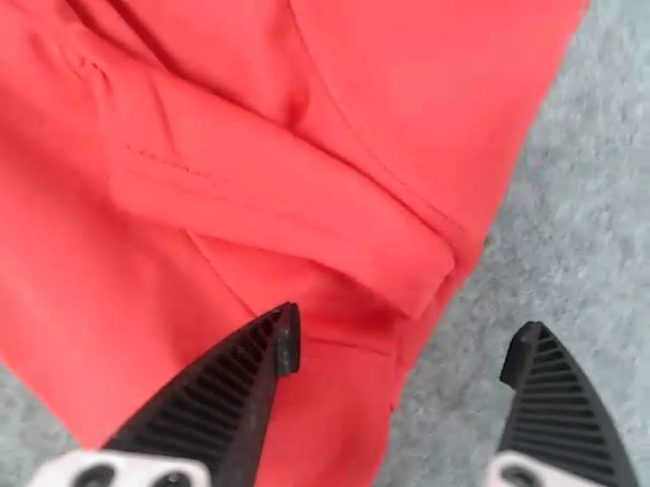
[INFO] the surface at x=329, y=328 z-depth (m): 0.157
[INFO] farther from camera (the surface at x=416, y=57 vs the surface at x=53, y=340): surface at x=416, y=57
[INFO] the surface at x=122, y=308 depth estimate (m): 0.137
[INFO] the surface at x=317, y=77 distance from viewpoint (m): 0.150
